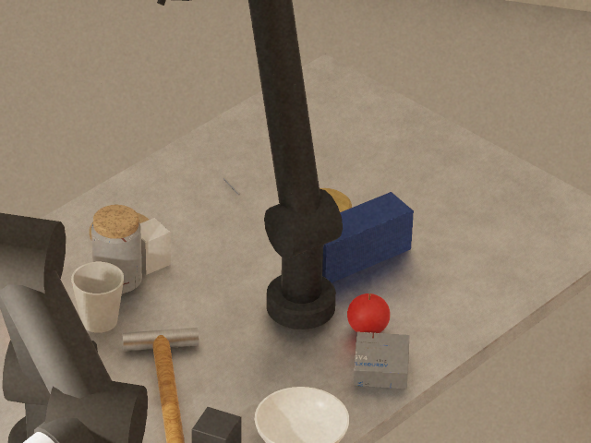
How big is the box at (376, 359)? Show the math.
Actual span ≈ 7.6 cm
Edge pixels: (354, 358), (407, 361)
Span in the image = √((407 - 354)² + (361 - 358)²) = 53 px
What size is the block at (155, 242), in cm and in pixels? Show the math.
Actual span ≈ 7.7 cm
Edge pixels: (155, 219), (156, 269)
Span in the image = √((156 - 155)² + (269 - 219)²) = 50 px
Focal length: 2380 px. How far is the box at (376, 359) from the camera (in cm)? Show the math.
Depth = focal length · actual span / span in the image = 2380 · 7.6 / 53 = 341.3 cm
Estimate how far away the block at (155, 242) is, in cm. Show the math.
Depth = focal length · actual span / span in the image = 2380 · 7.7 / 50 = 366.5 cm
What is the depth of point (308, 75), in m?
4.037
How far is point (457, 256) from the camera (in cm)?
365.4
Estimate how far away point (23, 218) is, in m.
2.907
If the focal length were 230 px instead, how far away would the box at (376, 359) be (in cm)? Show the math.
Depth = focal length · actual span / span in the image = 230 · 7.6 / 53 = 33.0 cm
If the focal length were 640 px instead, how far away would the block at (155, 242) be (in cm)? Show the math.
Depth = focal length · actual span / span in the image = 640 · 7.7 / 50 = 98.6 cm
